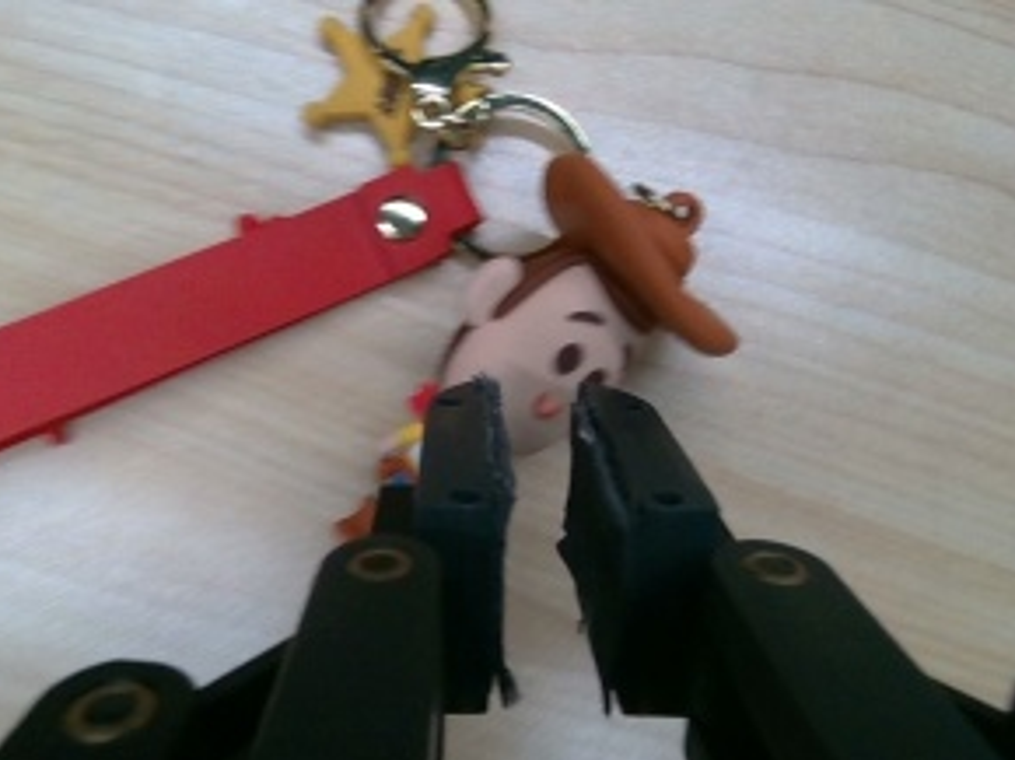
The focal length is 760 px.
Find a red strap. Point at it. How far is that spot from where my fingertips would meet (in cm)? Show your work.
Where the fingertips would meet: at (531, 464), depth ≈ 11.2 cm
Red strap: at (1, 387), depth ≈ 11.6 cm
Forward = object depth - fingertip depth = 11.6 - 11.2 = 0.4 cm
Right of the fingertips ≈ -8.1 cm
Down from the fingertips ≈ -1.2 cm
Total distance = √(forward² + right² + down²) = √(0.4² + (-8.1)² + (-1.2)²) = 8.2 cm
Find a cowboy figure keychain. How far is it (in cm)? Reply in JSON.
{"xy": [561, 306], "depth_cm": 10.6}
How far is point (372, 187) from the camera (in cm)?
13.1
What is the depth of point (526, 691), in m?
0.137
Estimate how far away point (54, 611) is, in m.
0.129
